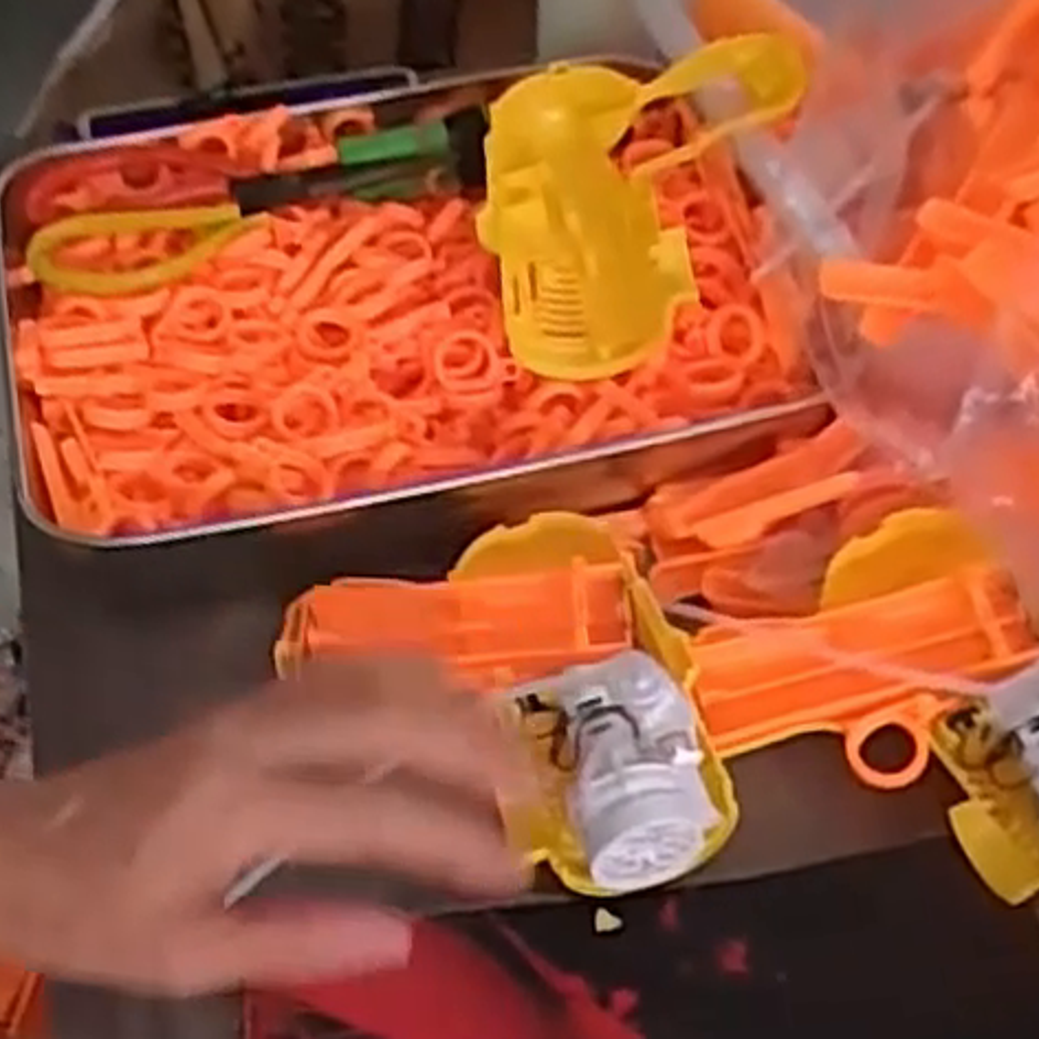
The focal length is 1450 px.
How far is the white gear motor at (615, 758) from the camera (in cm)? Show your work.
Edges: (583, 664), (677, 878)
Real span ≈ 7.0 cm
Span in pixels = √((677 - 583)² + (878 - 664)²) = 234 px
Distance from the camera = focal length · real span / span in pixels = 1450 · 7.0 / 234 = 43.4 cm
